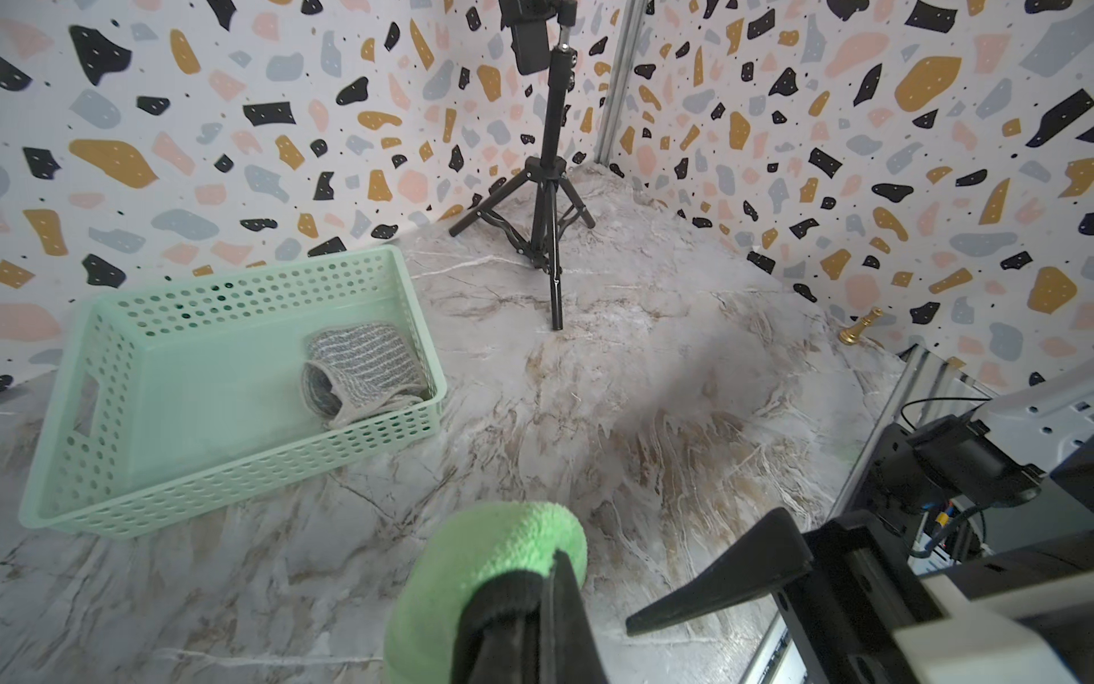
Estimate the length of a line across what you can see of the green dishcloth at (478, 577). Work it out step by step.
Real size ≈ 5.7 cm
Endpoints: (384, 646), (569, 511)
Size in the image = √((569 − 384)² + (646 − 511)²) = 229 px
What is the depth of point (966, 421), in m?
0.40
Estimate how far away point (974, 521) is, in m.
0.48
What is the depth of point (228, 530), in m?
0.38
